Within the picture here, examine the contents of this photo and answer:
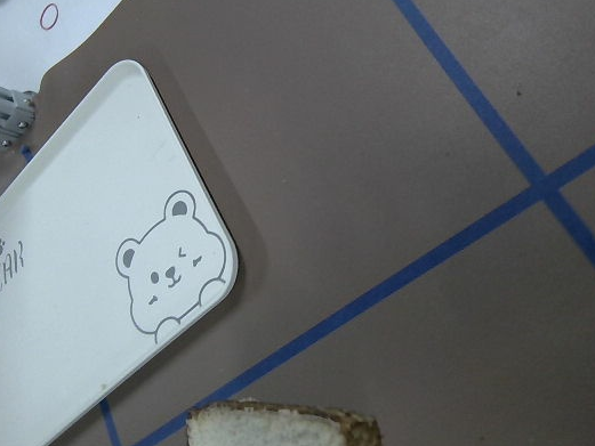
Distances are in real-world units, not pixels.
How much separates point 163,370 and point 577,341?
28.4 cm

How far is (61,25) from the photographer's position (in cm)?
74.2

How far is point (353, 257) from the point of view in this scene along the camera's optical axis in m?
0.346

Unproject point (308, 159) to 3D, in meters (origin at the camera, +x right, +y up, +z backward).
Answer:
(0.008, 0.046, -0.377)

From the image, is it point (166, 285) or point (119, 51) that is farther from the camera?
point (119, 51)

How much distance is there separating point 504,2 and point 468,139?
91mm

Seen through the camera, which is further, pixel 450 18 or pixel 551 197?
pixel 450 18

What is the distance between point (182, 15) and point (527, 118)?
1.024 ft

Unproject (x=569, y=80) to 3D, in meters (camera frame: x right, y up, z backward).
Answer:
(0.157, 0.082, -0.304)

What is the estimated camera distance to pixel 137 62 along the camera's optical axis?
48.4cm

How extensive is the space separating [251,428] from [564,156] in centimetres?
26.0

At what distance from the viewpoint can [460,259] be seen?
1.027ft

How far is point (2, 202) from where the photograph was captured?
0.540 meters

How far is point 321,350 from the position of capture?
0.344 meters

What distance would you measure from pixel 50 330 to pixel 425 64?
15.16 inches

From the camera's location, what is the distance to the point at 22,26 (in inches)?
31.55

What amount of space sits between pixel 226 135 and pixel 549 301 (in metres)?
0.259

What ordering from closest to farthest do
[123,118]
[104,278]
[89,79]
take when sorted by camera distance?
[104,278], [123,118], [89,79]

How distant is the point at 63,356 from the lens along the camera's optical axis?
45.6 cm

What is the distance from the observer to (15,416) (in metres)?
0.471

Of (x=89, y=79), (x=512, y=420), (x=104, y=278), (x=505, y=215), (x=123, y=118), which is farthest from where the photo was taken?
(x=89, y=79)

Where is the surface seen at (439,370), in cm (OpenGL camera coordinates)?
(8.3, -8.6, -30.6)
